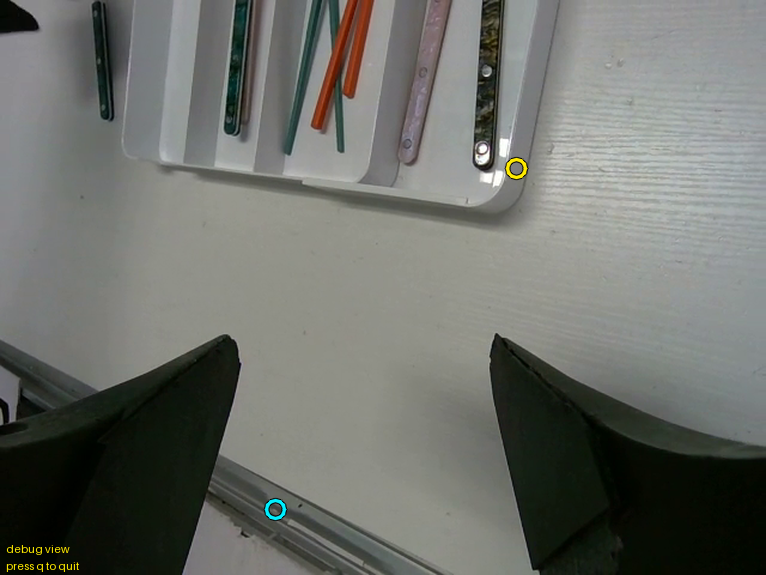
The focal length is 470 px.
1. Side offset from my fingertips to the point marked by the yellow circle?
Right: 81 millimeters
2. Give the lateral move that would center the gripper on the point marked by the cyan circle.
Left: 85 millimeters
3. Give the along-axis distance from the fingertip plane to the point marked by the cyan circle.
27 millimeters
